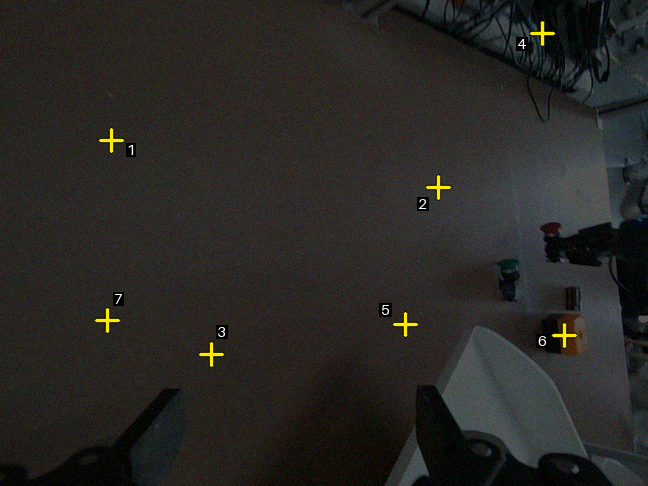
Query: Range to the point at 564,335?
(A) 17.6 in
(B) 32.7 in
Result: B
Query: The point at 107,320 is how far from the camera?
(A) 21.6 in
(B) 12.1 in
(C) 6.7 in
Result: B
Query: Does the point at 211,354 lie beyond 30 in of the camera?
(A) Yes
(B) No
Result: B
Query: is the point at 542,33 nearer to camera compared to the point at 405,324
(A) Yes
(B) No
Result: B
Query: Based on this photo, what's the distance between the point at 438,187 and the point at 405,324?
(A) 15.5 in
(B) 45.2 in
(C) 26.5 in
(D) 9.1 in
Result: D
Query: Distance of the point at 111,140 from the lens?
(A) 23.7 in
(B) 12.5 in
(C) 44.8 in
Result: B
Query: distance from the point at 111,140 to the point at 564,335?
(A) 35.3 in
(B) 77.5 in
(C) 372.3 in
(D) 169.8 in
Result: A
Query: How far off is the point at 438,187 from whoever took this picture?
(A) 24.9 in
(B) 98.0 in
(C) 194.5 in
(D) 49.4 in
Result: A
